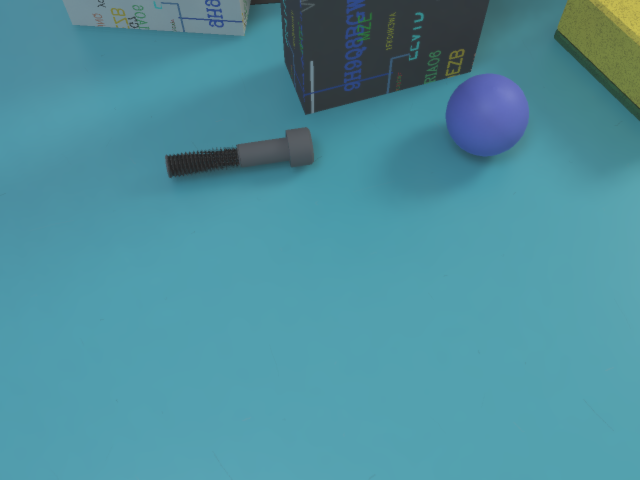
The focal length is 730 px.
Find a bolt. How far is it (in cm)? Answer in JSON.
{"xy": [247, 154], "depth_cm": 35.5}
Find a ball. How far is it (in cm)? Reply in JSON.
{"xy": [487, 114], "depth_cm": 33.9}
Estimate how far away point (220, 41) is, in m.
0.409
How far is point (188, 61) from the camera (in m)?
0.402
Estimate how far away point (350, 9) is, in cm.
32.8
